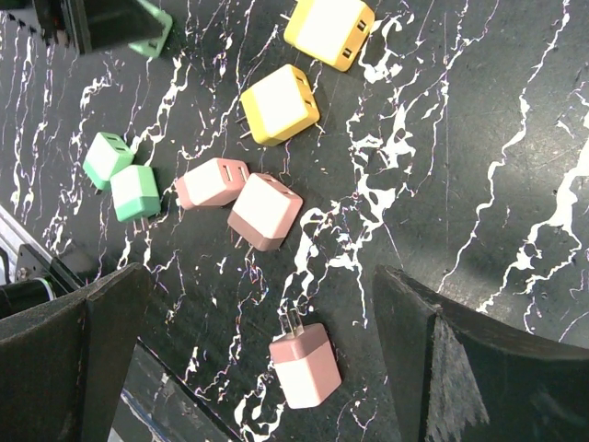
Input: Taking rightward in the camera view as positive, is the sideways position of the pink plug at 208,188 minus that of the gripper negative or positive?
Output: negative
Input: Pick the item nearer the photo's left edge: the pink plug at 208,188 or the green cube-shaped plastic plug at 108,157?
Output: the green cube-shaped plastic plug
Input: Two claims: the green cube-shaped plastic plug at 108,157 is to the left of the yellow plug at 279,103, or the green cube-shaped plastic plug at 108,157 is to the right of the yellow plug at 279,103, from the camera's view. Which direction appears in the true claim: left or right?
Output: left
